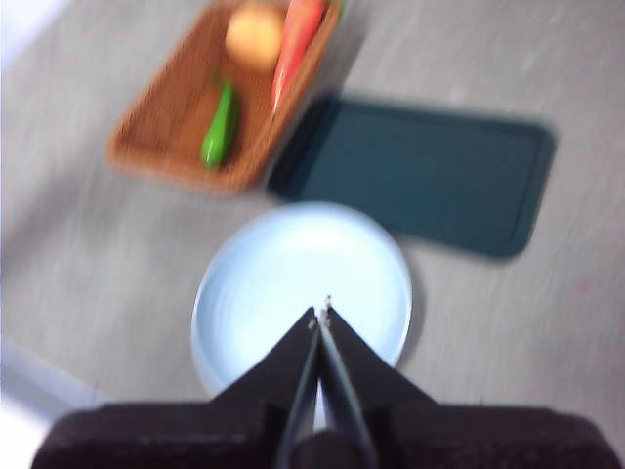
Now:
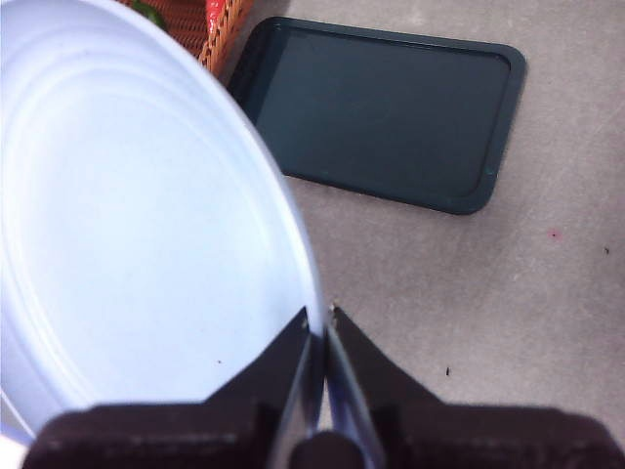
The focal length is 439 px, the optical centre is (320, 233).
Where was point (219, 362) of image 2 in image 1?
hidden
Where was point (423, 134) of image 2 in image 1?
[461, 193]
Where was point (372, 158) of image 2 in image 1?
[414, 211]
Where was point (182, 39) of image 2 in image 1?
[252, 107]
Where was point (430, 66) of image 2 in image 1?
[468, 137]
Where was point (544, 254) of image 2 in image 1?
[575, 304]
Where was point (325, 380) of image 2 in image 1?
on the gripper
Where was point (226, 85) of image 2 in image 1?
[286, 145]
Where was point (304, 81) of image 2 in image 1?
[355, 145]
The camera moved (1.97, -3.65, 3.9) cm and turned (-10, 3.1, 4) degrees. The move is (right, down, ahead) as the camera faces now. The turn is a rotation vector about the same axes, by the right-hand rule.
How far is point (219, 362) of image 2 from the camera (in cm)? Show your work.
Same point in image 1: hidden, so can't triangulate
Estimated depth: about 16.7 cm
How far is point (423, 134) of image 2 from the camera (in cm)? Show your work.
Same point in image 1: (461, 193)
Lens distortion: small
With the camera's turn undone = (461, 193) rotated by (10, -3.1, -4) degrees = (434, 106)
Shift in y = 106 - 134 = -28 px
Pixels from centre = 106 - 233 = -127 px
Depth = (focal length * move down - pixels from centre * move ahead) / shift = (439 * (-3.65) - (-127) * 3.9) / (-28) = (-1602.35 - (-495.3)) / (-28) = -1107.05 / (-28) = 39.5 cm
